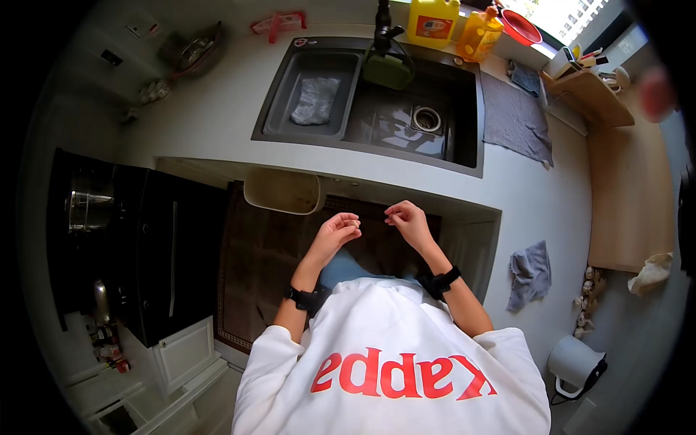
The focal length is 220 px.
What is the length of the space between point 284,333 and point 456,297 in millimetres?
313

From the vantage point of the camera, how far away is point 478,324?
0.333m

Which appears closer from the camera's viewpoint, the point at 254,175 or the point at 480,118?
the point at 480,118

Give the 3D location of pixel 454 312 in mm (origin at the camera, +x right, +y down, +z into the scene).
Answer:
(183, 170, 361)

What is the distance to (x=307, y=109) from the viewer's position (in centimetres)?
66.0

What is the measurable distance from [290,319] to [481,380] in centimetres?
32.5

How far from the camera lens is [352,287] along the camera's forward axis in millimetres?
441

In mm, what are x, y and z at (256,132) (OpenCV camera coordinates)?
(-294, -262, 583)

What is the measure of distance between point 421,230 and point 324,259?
0.628 feet

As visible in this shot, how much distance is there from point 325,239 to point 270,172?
61.8cm

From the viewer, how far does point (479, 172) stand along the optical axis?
0.525m

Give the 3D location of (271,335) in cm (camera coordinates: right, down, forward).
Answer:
(-14.7, 20.0, 33.3)

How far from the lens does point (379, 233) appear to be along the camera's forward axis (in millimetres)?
1221

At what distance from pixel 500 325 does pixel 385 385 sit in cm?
52.6

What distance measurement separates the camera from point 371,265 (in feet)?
4.202

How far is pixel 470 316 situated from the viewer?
0.341 metres

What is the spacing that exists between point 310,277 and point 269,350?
0.155 m

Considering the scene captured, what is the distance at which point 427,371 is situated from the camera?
0.204 meters

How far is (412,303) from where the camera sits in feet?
1.120
